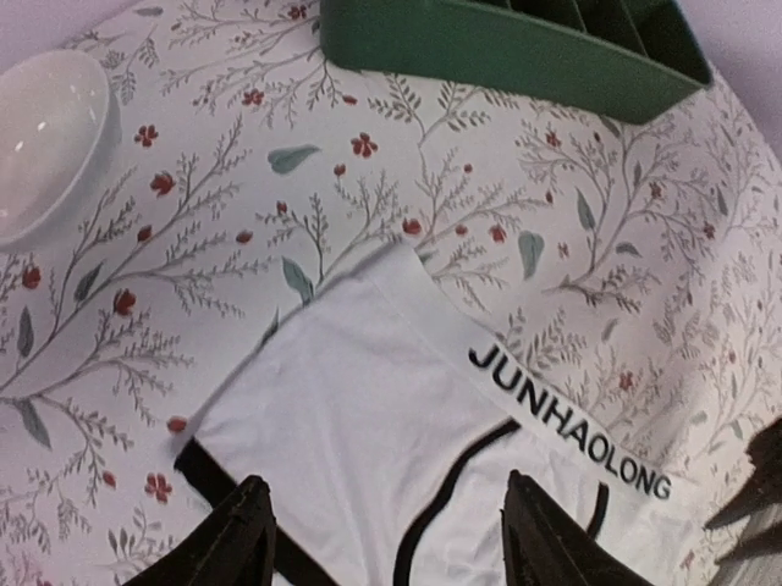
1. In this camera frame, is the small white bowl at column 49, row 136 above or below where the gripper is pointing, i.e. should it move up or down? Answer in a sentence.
Go up.
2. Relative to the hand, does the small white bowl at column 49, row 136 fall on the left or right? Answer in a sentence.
Pretty sure it's left.
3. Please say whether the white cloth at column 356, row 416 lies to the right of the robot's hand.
No.
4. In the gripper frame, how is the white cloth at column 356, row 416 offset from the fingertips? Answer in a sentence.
Move the gripper 1.8 cm to the left, 6.9 cm down and 10.3 cm forward.
